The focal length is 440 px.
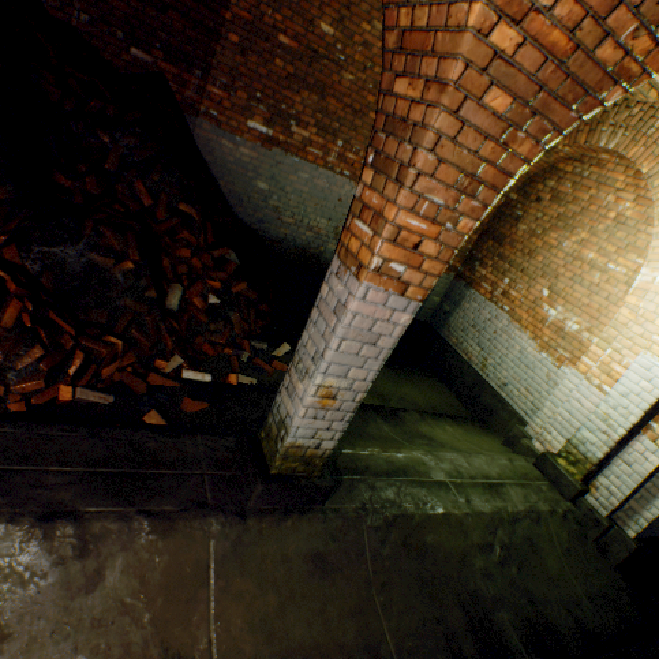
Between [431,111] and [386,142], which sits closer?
[431,111]

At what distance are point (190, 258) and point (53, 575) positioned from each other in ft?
13.1

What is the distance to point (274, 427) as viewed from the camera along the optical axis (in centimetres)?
320

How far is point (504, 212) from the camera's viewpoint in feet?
25.2

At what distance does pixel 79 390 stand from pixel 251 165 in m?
4.46

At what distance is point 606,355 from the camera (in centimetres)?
524

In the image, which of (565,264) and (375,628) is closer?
(375,628)

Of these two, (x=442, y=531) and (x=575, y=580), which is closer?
(x=442, y=531)

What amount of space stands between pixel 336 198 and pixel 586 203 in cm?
378

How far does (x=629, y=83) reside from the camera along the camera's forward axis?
213cm

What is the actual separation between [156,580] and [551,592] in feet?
12.0

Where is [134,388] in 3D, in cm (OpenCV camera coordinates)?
(-186, 57, 416)

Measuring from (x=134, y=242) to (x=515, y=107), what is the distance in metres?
3.66

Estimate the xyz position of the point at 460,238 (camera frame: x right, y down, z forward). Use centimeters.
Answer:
(75, -51, 255)

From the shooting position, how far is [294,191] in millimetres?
7272

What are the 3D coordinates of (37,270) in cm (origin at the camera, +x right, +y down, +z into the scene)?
(-264, -51, 405)

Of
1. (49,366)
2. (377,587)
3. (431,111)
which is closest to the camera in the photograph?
(431,111)

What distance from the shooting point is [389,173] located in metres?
2.41

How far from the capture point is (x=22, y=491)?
251 centimetres

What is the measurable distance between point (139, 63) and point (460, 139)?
207 inches

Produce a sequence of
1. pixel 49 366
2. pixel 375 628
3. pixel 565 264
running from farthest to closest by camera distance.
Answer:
pixel 565 264
pixel 49 366
pixel 375 628

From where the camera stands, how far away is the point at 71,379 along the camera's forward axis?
12.0 ft

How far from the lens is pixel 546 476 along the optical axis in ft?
17.4
